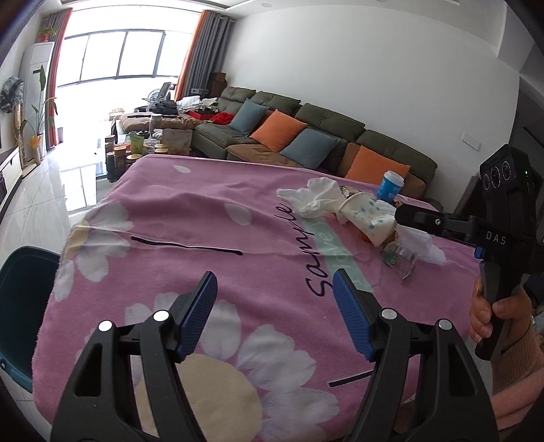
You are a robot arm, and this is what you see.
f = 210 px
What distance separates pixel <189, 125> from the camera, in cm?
approx. 195.5 cm
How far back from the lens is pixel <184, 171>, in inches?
approx. 11.8 in
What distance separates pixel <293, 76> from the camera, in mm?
approx. 1956 mm
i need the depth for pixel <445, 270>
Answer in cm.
approx. 28.8 cm
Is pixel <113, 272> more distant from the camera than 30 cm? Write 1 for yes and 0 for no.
0
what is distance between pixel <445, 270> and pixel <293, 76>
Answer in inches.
approx. 93.8 in
